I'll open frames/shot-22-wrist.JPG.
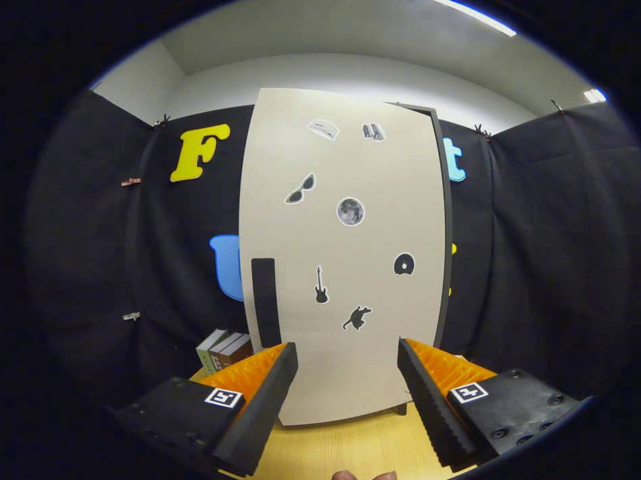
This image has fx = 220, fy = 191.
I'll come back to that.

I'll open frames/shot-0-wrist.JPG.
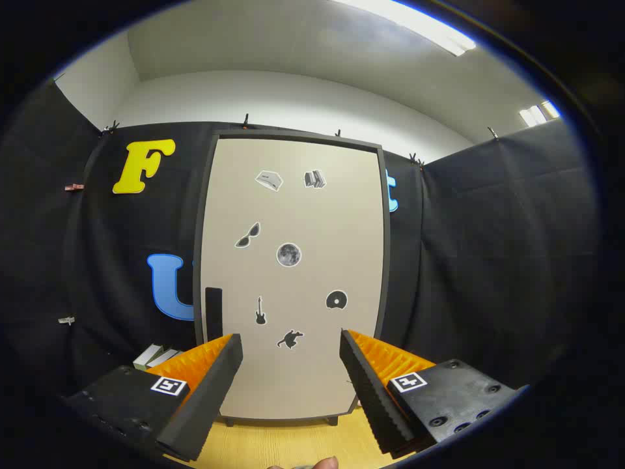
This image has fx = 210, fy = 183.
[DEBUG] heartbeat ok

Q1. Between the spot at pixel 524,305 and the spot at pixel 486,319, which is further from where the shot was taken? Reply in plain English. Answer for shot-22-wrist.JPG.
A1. The spot at pixel 486,319 is more distant.

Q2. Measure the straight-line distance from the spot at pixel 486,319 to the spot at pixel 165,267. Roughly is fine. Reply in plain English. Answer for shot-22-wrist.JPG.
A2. Looks like 162 centimeters.

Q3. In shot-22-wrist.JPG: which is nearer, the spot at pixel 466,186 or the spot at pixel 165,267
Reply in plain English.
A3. The closer one is the spot at pixel 165,267.

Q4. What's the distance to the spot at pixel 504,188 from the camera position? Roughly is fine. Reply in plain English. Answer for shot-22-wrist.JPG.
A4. Its depth is about 86 centimeters.

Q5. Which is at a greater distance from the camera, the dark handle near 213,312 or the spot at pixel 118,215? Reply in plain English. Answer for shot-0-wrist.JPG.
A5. The spot at pixel 118,215 sits farther back.

